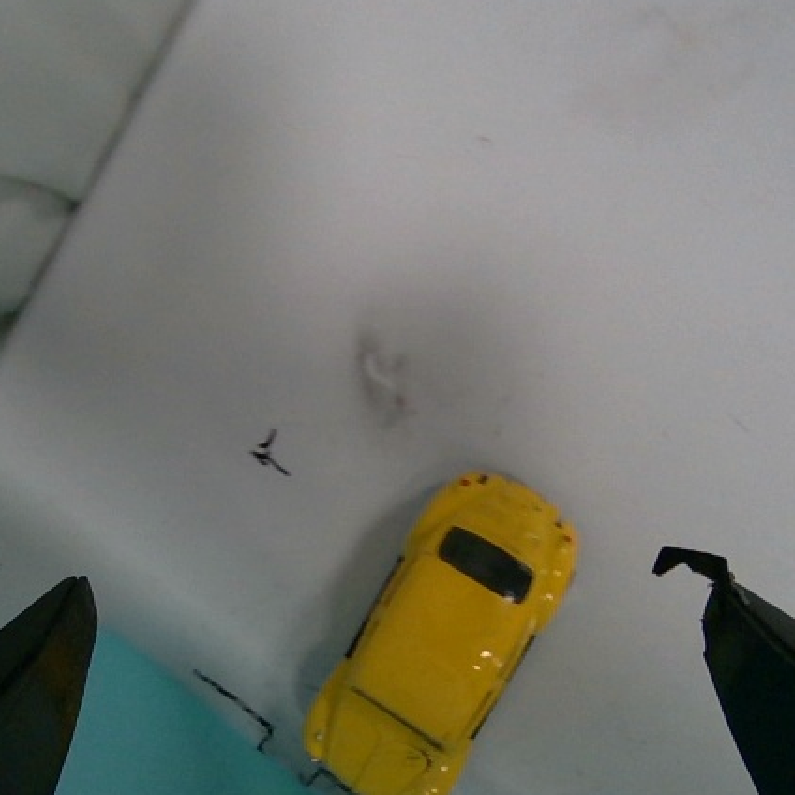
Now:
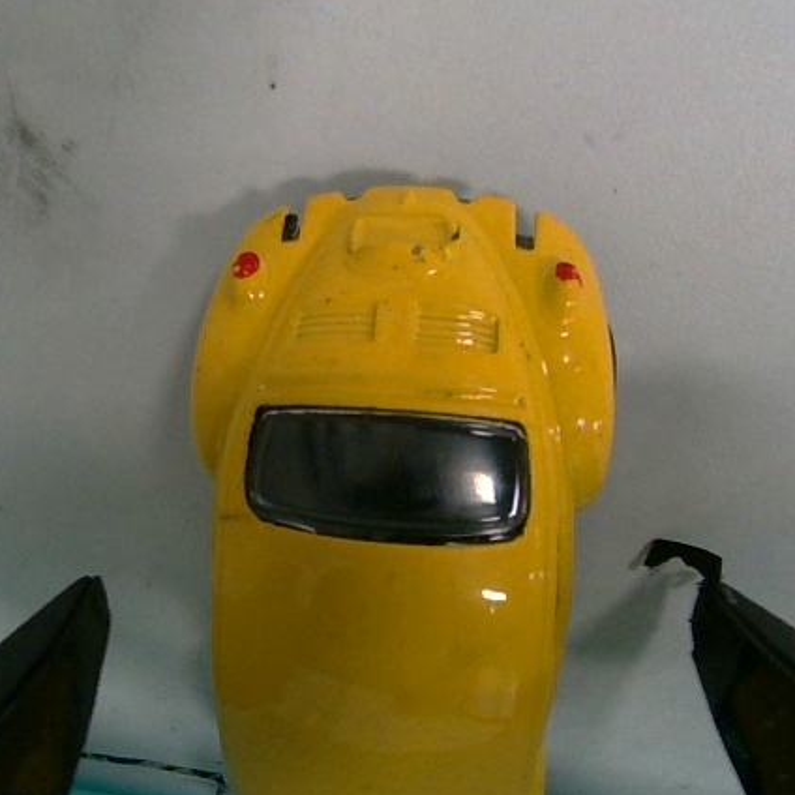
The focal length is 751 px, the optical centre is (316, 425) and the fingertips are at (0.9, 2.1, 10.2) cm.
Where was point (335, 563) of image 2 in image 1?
[457, 581]
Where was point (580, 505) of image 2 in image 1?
[537, 627]
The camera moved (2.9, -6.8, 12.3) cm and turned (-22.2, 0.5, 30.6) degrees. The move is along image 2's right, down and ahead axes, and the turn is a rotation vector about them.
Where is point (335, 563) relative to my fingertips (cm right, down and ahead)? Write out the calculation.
Match in image 1: (457, 581)
Lens distortion: small
Corrected for the turn = (457, 581) rotated by (22.2, -0.5, -30.6) degrees = (435, 206)
Disparity in y = 206 - 563 = -357 px
Pixels from centre = 206 - 425 = -219 px
Depth = (focal length * move down - pixels from centre * move ahead) / disparity = (751 * (-6.8) - (-219) * 12.3) / (-357) = (-5106.8 - (-2693.7)) / (-357) = -2413.1 / (-357) = 6.8 cm
Right of the camera = (x - centre x) * depth / focal length = (335 - 316) * 6.8 / 751 = 0.2 cm
Down from the camera = (y - centre y) * depth / focal length = (563 - 425) * 6.8 / 751 = 1.2 cm
Offset = (right, down, depth) - fingertips = (0.2, 1.2, 6.8) - (0.9, 2.1, 10.2) = (-0.7, -0.9, -3.4) cm
Is that point where the fingertips would close? no
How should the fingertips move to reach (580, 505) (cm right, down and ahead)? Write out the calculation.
Match in image 1: (537, 627)
Lens distortion: small
Corrected for the turn = (537, 627) rotated by (22.2, -0.5, -30.6) degrees = (526, 206)
Disparity in y = 206 - 505 = -299 px
Pixels from centre = 206 - 425 = -219 px
Depth = (focal length * move down - pixels from centre * move ahead) / disparity = (751 * (-6.8) - (-219) * 12.3) / (-299) = (-5106.8 - (-2693.7)) / (-299) = -2413.1 / (-299) = 8.1 cm
Right of the camera = (x - centre x) * depth / focal length = (580 - 316) * 8.1 / 751 = 2.8 cm
Down from the camera = (y - centre y) * depth / focal length = (505 - 425) * 8.1 / 751 = 0.9 cm
Offset = (right, down, depth) - fingertips = (2.8, 0.9, 8.1) - (0.9, 2.1, 10.2) = (1.9, -1.2, -2.1) cm
Is that point where the fingertips would close? no
